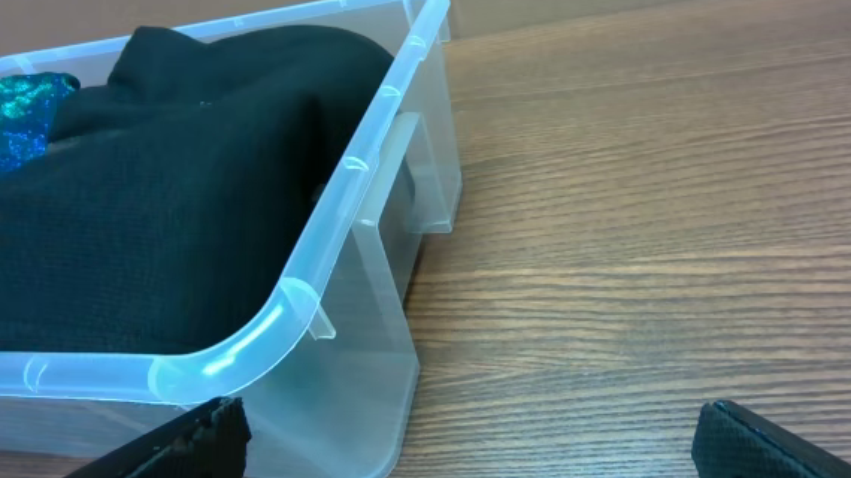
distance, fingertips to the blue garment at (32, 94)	14.5 in.
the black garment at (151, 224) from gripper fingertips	5.8 in.
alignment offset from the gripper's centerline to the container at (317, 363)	Left 2.1 in, then down 1.4 in.
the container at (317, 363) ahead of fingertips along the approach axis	2.6 in.
